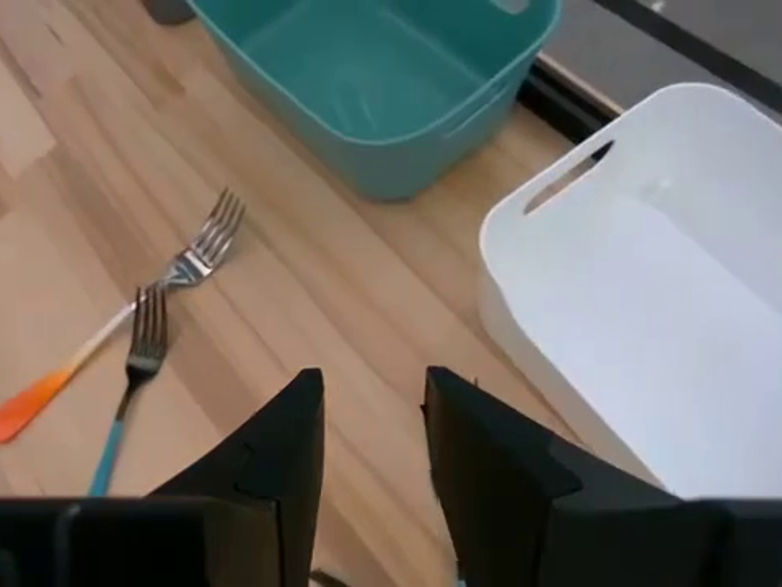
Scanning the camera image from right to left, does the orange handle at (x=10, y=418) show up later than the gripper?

Yes

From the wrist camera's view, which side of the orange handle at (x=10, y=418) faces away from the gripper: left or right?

Left

